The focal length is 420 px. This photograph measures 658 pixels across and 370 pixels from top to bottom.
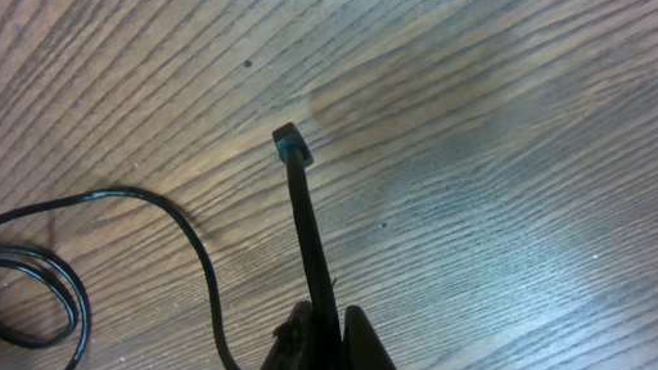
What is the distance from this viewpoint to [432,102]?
0.616ft

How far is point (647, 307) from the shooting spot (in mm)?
205

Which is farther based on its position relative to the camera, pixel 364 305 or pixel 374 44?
pixel 364 305

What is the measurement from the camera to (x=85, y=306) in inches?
10.43

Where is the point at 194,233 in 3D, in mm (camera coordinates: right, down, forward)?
(-74, 26, 232)

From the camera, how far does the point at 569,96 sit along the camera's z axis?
177mm

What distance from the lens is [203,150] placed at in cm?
21.5

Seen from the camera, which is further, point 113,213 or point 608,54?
point 113,213

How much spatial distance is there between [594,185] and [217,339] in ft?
0.728

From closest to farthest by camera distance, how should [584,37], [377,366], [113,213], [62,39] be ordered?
[377,366] < [584,37] < [62,39] < [113,213]

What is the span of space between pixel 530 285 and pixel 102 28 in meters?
0.249

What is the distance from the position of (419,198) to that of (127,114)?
0.507ft

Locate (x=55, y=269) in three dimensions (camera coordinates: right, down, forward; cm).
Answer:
(-16.7, 5.1, 25.8)

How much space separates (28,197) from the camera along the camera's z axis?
0.244 m

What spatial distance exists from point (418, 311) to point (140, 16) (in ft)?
0.674

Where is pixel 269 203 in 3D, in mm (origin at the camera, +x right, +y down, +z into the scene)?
(-31, 10, 219)

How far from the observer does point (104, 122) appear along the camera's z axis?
0.719ft

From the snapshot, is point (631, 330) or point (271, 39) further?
point (631, 330)

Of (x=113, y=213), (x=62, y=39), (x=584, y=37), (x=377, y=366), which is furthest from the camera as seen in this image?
(x=113, y=213)

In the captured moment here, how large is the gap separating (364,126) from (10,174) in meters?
0.204

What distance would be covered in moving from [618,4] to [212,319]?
25.7 centimetres

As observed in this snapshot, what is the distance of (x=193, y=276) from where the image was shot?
244 mm

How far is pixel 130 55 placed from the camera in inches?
8.04
